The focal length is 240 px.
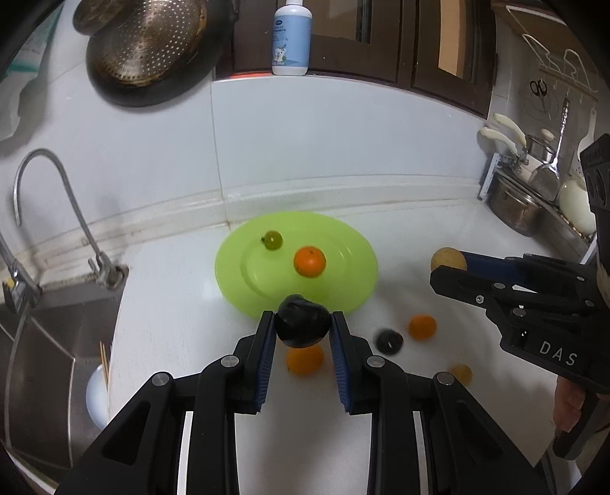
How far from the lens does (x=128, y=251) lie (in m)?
0.338

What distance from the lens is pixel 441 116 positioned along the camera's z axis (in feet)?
1.222

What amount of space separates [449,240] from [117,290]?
0.588 meters

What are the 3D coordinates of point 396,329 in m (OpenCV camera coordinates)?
(0.110, 0.084, 0.251)

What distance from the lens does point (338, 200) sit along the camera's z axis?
0.436m

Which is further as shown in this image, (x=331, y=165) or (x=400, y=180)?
(x=400, y=180)

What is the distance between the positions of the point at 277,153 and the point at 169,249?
239 mm

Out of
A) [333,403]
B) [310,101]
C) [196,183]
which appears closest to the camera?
[333,403]

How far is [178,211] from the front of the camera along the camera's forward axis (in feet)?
1.160

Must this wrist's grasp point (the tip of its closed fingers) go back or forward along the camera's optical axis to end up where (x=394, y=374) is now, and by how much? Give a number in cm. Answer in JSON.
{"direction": "back", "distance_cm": 6.1}

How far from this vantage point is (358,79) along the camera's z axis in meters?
0.344

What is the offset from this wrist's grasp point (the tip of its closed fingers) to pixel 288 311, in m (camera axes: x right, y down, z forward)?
(-0.007, -0.009, -0.021)

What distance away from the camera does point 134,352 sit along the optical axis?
207 mm

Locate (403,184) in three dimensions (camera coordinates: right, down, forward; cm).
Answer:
(21.9, -16.0, 45.7)

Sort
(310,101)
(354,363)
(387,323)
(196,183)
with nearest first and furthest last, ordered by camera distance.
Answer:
(354,363) → (387,323) → (310,101) → (196,183)

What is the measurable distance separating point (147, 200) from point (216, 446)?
0.404 m

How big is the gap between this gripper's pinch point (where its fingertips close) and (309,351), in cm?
9.1

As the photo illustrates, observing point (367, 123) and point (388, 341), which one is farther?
point (367, 123)

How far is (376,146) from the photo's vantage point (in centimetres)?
39.4

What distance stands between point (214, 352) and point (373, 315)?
186 mm

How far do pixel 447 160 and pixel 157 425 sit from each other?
64.0 centimetres

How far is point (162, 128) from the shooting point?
10.38 inches

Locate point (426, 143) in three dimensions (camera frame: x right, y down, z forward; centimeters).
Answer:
(26.8, -24.8, 41.3)

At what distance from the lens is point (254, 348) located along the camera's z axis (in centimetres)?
8.9

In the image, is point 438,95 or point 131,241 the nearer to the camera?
point 131,241

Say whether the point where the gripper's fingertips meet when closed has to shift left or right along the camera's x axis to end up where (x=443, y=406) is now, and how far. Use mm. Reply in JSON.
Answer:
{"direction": "right", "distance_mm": 44}

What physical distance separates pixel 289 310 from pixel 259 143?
312mm
